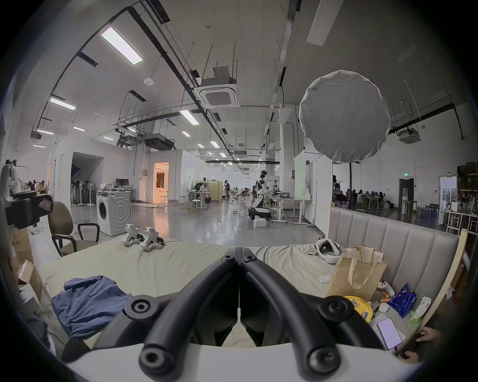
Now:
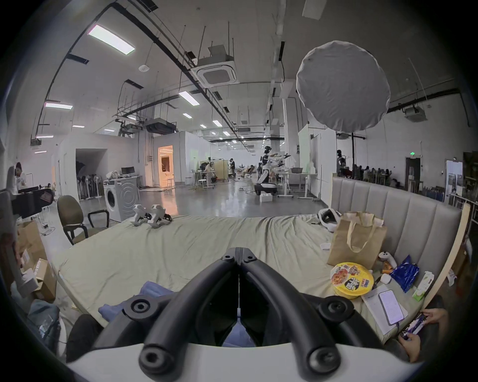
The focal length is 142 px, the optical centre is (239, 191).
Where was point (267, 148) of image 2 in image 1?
[263, 172]
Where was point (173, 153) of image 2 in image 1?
[169, 169]
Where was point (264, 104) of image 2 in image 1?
[262, 128]
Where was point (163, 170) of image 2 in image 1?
[158, 186]
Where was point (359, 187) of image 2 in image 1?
[358, 219]
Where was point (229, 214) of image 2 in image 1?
[221, 238]
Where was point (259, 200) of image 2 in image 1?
[252, 225]
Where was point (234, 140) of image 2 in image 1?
[229, 162]
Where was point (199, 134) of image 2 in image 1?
[196, 154]
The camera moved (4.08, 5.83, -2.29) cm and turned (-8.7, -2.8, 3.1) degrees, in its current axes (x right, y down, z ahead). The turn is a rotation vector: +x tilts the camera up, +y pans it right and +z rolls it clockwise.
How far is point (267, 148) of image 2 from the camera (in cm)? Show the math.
Match in image 1: (263, 172)
Lens distortion: small
Corrected for the turn = (263, 172) rotated by (8.7, 2.8, -3.1) degrees = (269, 148)
Disparity in x = 269 - 267 = 2 px, too small to triangulate
Estimated depth ≈ 434.6 cm
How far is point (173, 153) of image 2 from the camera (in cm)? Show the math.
Match in image 1: (169, 169)
Lens distortion: too large to triangulate
Estimated depth ≈ 697.6 cm
